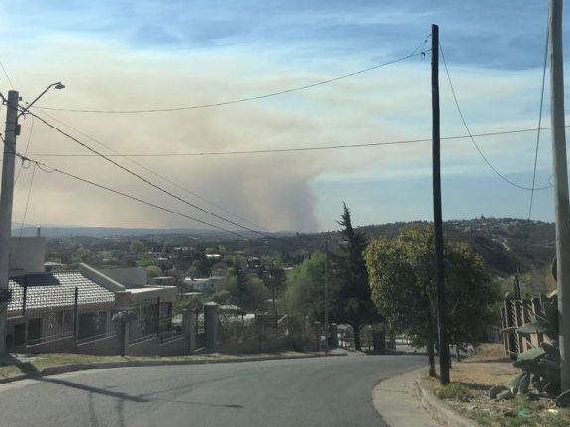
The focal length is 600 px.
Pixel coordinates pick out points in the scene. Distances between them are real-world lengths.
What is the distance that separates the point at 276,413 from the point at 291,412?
29cm

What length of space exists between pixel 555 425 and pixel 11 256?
33575mm

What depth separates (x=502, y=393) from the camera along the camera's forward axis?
10707 mm

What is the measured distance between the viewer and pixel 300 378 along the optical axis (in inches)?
603

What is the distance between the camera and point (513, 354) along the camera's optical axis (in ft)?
76.3

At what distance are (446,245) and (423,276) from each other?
1306mm

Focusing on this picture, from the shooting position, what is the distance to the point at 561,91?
32.7ft

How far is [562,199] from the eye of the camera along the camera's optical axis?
32.3 ft

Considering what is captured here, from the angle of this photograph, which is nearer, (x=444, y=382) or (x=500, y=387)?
(x=500, y=387)

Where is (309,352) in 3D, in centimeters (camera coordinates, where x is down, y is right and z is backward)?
(954, 165, -4145)

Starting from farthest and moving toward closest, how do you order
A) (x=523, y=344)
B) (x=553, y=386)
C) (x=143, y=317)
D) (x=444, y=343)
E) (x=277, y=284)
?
(x=277, y=284) → (x=143, y=317) → (x=523, y=344) → (x=444, y=343) → (x=553, y=386)

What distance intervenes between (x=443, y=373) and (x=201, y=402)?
19.4 feet

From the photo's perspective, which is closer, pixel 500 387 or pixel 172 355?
pixel 500 387

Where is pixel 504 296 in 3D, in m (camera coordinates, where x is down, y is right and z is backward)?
(3.26, 8.62, -24.21)

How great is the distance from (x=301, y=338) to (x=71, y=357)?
32.3 meters

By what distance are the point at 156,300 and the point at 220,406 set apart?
2375 centimetres

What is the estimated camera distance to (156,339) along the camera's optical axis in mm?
25457

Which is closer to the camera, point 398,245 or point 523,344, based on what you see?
point 398,245

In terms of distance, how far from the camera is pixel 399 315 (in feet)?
53.3

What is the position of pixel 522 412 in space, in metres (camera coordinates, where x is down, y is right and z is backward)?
(2.94, 3.50, -9.07)

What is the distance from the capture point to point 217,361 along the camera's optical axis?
2274 centimetres

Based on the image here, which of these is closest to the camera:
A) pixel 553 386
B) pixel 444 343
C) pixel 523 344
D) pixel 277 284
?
pixel 553 386

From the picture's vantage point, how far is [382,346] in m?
49.9
